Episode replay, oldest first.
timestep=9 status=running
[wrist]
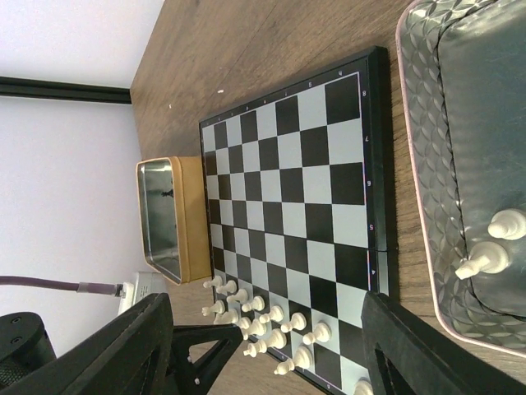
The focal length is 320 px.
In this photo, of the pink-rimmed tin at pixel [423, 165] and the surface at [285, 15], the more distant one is the surface at [285, 15].
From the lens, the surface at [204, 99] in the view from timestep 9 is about 45.7 centimeters away.
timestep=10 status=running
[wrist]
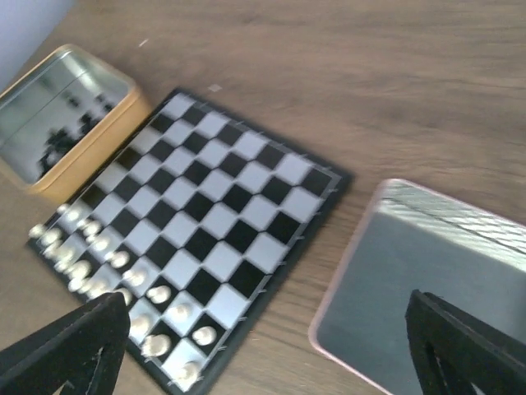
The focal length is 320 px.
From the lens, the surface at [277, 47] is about 47.6 centimeters away.
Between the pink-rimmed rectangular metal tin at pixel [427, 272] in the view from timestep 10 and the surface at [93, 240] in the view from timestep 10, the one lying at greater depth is the surface at [93, 240] in the view from timestep 10.
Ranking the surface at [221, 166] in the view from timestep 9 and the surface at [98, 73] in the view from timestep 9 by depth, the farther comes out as the surface at [98, 73] in the view from timestep 9.
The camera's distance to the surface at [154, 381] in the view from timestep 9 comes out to 8.6 centimeters.
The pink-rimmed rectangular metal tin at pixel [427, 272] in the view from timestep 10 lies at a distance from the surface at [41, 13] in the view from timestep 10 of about 82.2 centimeters.
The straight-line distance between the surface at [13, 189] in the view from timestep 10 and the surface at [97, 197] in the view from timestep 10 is 15.6 centimeters.
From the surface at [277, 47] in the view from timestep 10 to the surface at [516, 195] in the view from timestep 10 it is 35.8 centimeters.
